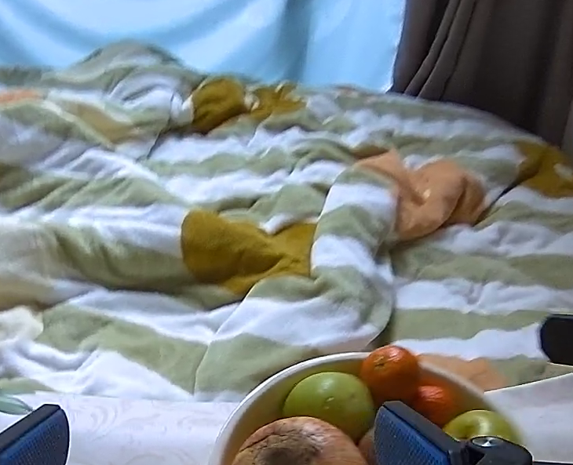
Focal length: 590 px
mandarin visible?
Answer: Yes
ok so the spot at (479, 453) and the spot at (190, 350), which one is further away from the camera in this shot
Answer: The more distant is the spot at (190, 350).
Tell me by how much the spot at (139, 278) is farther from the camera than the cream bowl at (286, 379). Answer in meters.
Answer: The spot at (139, 278) is farther by 0.347m.
